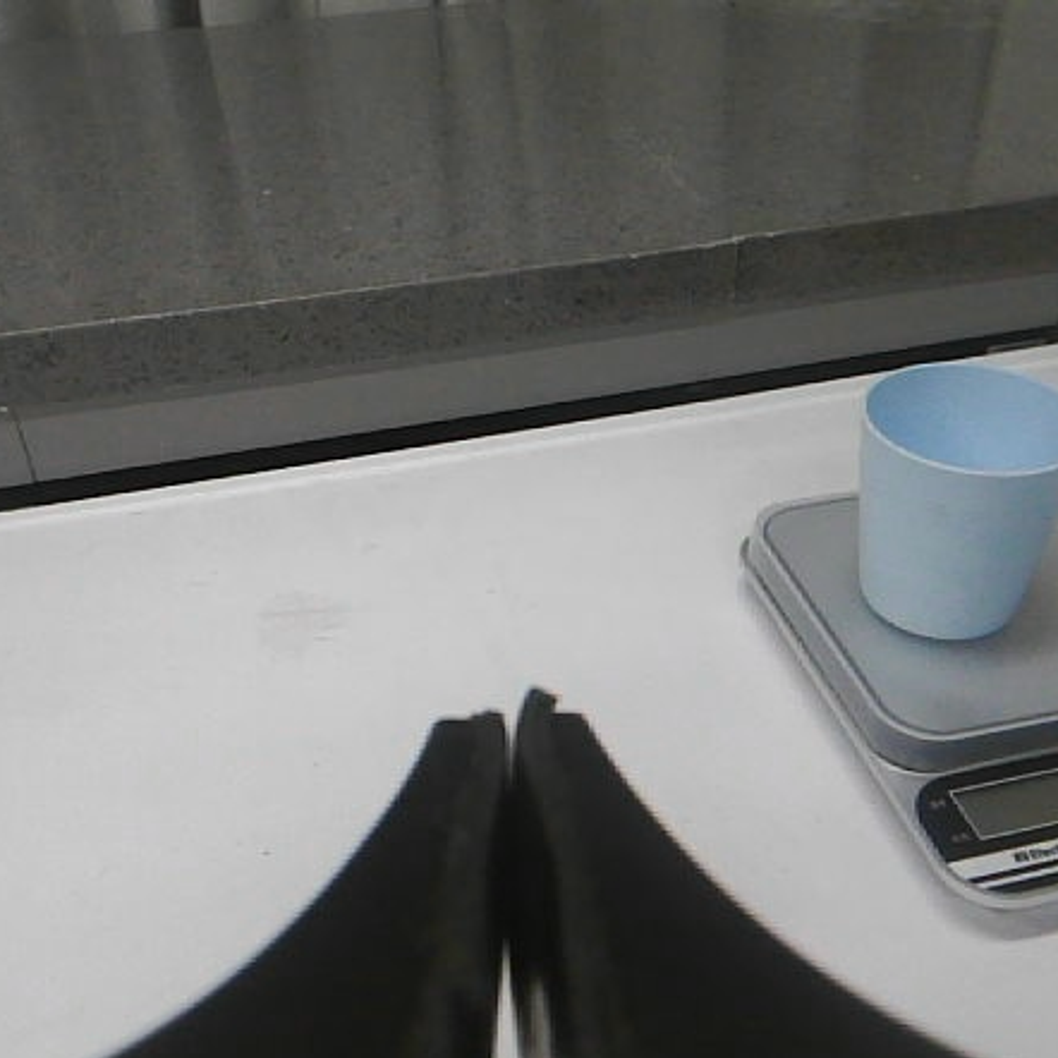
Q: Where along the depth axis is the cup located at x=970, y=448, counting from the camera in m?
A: 0.452 m.
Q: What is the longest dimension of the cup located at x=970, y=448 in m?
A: 0.102 m.
